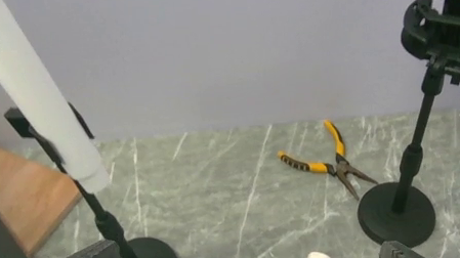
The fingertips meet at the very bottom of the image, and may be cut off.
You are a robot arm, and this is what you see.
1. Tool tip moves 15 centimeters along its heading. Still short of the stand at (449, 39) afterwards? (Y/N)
Y
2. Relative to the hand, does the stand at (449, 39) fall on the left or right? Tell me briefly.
The stand at (449, 39) lies to the gripper's right.
